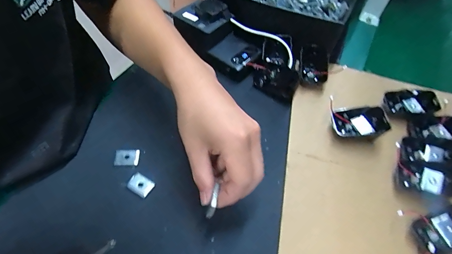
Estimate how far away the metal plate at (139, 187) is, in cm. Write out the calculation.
Edge pixels: (130, 178), (150, 191)
Real span ~ 2.8 cm
Span in the image = sqrt((150 - 130)**2 + (191 - 178)**2) = 24 px
Focal length ~ 270 px
Depth = focal length * real span / span in the image = 270 * 2.8 / 24 = 31.5 cm
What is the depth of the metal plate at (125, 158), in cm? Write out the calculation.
Edge pixels: (114, 157), (139, 157)
Real span ~ 3.0 cm
Span in the image = 139 - 114 = 25 px
Depth = focal length * real span / span in the image = 270 * 3.0 / 25 = 32.4 cm
